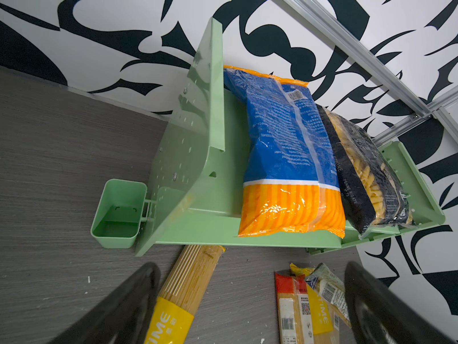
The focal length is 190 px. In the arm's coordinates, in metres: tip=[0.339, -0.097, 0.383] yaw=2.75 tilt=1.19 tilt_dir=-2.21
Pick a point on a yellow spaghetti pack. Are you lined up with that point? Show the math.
Yellow spaghetti pack: at (290, 195)
Going straight down, the gripper lands at: (138, 311)
Offset right in the image ≈ 0.085 m
Offset up in the image ≈ 0.088 m
Image right, in the arm's axes = (cos(yaw), sin(yaw)) = (cos(2.75), sin(2.75)) = (-0.924, 0.382)
Image up, in the arm's axes = (-sin(yaw), cos(yaw)) = (-0.382, -0.924)
Move = offset right × image right + offset up × image up = 0.085 × (-0.924, 0.382) + 0.088 × (-0.382, -0.924) = (-0.112, -0.049) m
Goal = tip + move = (0.339, -0.097) + (-0.112, -0.049) = (0.227, -0.146) m
Length of the move = √((-0.112)² + (-0.049)²) = 0.122 m
Lined up (within 0.02 m)? 0.122 ≥ 0.02, so no
